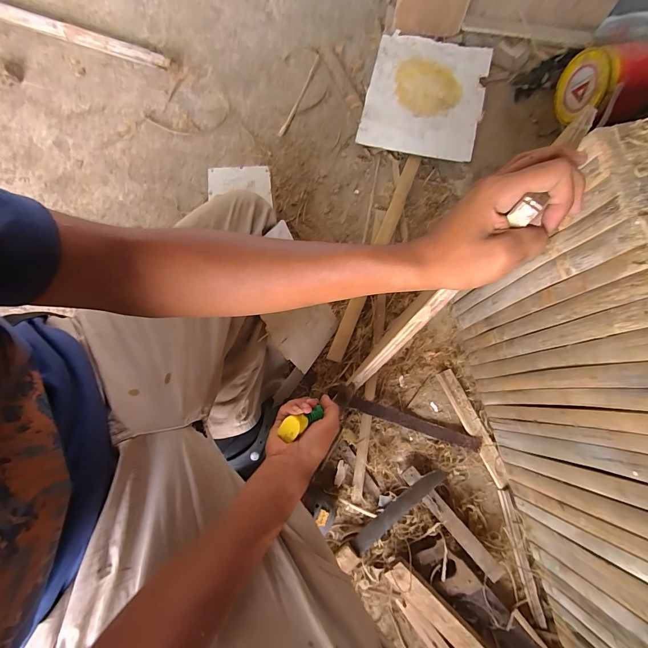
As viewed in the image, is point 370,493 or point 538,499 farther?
point 370,493

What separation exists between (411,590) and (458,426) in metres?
0.31

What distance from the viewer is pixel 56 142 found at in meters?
0.81

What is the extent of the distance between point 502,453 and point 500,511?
116 millimetres

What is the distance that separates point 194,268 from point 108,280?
63 millimetres

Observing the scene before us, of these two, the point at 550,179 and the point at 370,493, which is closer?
the point at 550,179

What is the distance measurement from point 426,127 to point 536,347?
62.5 centimetres

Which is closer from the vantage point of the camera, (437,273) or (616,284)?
(437,273)

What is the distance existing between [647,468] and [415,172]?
2.374ft

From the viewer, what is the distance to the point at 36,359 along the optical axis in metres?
0.35

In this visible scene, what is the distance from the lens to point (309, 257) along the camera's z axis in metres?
0.28

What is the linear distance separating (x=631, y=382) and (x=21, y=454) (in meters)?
0.60

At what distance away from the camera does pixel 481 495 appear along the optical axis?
0.67 m

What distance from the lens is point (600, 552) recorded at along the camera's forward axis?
0.46m

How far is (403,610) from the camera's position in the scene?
0.62 meters

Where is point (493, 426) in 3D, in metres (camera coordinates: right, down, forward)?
(0.347, 0.211, 0.673)

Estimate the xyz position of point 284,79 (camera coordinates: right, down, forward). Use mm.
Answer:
(-104, -643, 864)

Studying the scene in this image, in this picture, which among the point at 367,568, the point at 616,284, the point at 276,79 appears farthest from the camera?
the point at 276,79

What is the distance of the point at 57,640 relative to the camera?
0.30 metres

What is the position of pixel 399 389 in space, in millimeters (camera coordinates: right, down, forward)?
(167, 146, 731)

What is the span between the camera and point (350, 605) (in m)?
0.34

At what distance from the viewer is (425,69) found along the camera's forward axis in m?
0.86

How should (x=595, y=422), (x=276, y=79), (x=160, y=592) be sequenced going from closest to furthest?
1. (x=160, y=592)
2. (x=595, y=422)
3. (x=276, y=79)
